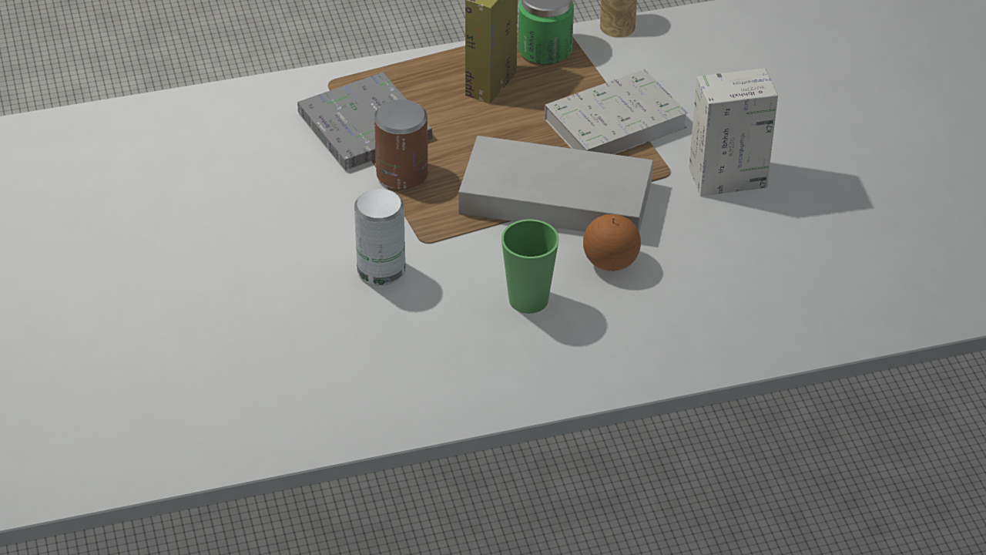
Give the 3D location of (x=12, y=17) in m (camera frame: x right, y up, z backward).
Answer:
(-0.952, 0.515, -4.560)

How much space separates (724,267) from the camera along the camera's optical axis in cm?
314.1

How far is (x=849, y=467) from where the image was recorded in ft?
12.165

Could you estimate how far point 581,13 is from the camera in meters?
4.584

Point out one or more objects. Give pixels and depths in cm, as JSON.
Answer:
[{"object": "can", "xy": [401, 144], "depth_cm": 318.8}]

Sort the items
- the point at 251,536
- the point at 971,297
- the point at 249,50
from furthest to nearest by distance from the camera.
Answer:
the point at 249,50 → the point at 251,536 → the point at 971,297

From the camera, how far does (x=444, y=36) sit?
178.18 inches

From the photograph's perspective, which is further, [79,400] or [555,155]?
[555,155]

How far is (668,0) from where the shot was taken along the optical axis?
4618 mm

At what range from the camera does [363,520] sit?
3618 millimetres

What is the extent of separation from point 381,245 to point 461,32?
5.071ft

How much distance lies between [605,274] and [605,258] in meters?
0.043

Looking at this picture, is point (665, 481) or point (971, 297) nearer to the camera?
point (971, 297)

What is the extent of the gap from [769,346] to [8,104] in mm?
1894

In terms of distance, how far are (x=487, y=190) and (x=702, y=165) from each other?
0.991ft

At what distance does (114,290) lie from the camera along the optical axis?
309.9 cm

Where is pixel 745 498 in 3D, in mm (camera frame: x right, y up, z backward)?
(401, -351, -3658)

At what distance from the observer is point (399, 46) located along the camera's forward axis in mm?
4501
